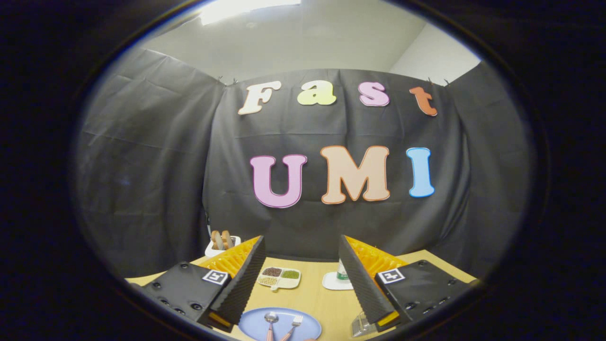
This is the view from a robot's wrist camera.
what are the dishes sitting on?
a light wood-colored table
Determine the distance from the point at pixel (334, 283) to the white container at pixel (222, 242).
Approx. 460 millimeters.
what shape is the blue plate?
It's oval.
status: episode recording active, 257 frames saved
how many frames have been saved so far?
257 frames
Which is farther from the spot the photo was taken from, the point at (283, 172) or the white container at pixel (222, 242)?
The point at (283, 172).
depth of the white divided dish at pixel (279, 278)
Approx. 467 millimeters.
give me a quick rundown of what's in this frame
A fisheye view of a two-fingered gripper facing a table with dishes and utensils, with colorful letters on a black cloth behind it.
